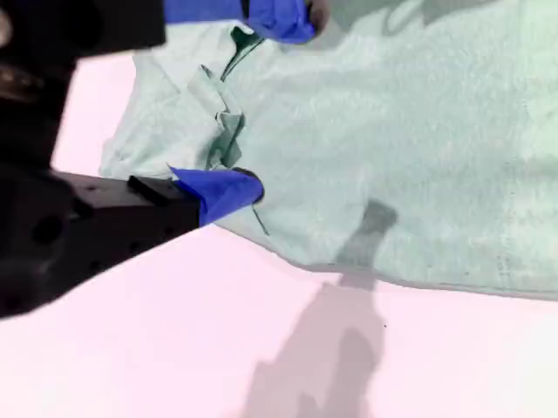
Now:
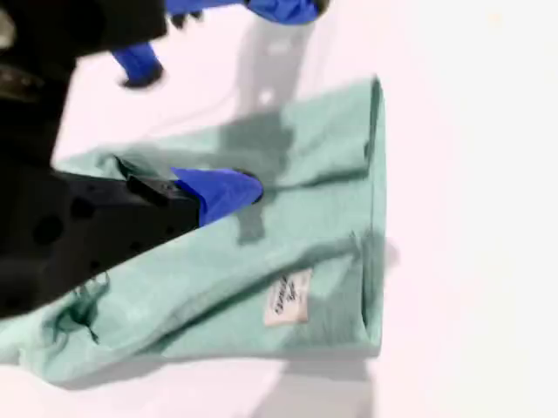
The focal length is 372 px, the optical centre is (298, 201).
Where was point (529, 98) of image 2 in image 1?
out of view
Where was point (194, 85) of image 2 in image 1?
out of view
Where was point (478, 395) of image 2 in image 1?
out of view
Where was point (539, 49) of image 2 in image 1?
out of view
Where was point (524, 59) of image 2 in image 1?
out of view
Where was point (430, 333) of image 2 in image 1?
out of view
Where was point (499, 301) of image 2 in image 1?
out of view
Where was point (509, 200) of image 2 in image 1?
out of view
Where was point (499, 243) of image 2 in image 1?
out of view
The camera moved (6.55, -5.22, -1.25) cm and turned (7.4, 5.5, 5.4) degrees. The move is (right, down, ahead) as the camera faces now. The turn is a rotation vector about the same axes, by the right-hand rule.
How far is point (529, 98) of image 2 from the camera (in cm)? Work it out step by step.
Match in image 1: out of view, so can't triangulate
Depth by eye ≈ 14.3 cm
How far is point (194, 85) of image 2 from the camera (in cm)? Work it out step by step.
Match in image 1: out of view, so can't triangulate
Depth by eye ≈ 26.7 cm
